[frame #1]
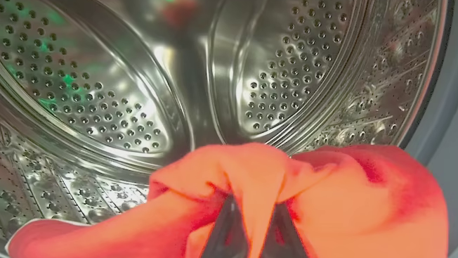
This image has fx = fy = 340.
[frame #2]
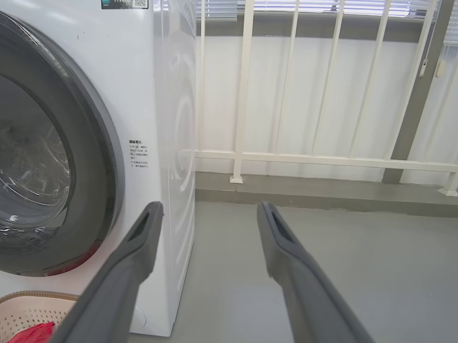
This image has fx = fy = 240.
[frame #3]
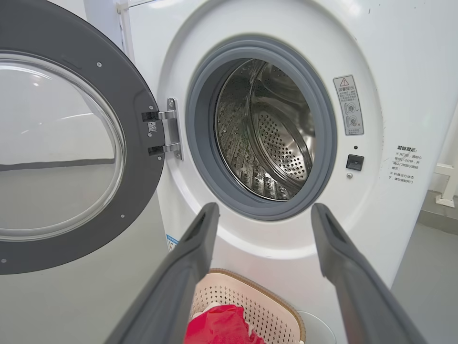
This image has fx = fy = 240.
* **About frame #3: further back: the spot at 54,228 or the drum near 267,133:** The drum near 267,133.
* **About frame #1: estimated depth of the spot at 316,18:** 40.5 cm.
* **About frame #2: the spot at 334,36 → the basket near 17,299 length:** 150.5 cm.
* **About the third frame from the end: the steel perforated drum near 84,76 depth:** 45.6 cm.
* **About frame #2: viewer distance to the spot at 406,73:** 134.8 cm.
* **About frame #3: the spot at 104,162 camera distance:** 48.5 cm.
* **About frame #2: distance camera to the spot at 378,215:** 128.3 cm.
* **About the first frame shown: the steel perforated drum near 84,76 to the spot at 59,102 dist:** 4.9 cm.
